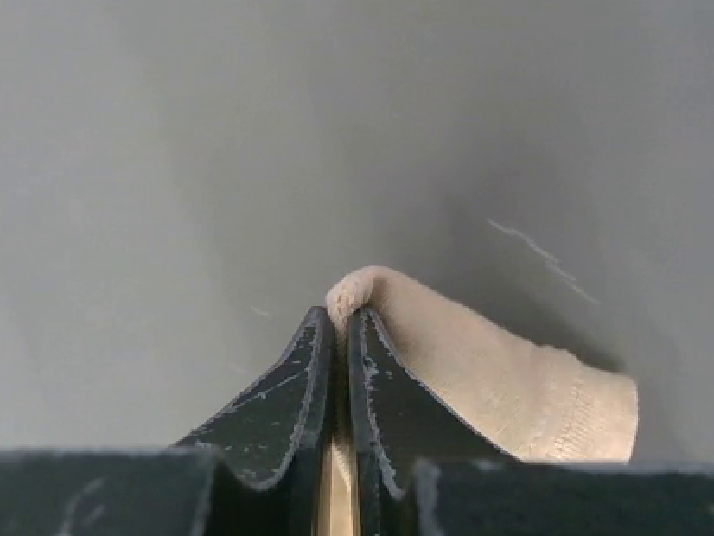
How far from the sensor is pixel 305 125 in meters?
0.185

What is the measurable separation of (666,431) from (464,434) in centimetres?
10.0

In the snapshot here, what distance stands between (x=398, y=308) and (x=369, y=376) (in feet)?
0.191

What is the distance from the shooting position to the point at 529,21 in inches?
6.21

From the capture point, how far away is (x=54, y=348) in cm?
23.7

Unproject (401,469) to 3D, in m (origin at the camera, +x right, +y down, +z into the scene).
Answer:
(0.004, 0.020, 0.069)

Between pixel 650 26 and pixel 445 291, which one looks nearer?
pixel 650 26

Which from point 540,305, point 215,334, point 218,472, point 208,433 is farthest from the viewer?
point 215,334

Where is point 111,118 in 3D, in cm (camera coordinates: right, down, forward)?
(-7.8, -4.7, 21.1)

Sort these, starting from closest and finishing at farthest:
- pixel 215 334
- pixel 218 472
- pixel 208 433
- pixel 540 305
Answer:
pixel 218 472 → pixel 208 433 → pixel 540 305 → pixel 215 334

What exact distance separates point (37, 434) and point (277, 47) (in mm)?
165

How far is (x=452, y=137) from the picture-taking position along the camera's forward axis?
169mm

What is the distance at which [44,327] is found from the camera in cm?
23.7

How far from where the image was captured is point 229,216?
0.199 m

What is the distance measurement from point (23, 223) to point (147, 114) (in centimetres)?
6.7

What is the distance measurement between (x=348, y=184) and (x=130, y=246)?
79 millimetres

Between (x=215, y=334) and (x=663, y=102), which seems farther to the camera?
(x=215, y=334)

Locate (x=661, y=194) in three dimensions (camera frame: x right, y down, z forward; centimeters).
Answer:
(6.9, -1.7, 15.3)

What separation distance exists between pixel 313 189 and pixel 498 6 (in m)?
0.068

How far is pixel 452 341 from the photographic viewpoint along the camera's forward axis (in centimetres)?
16.1

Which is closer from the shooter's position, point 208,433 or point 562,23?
point 208,433

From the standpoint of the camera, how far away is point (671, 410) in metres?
0.159

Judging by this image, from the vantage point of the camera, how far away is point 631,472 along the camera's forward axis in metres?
0.034
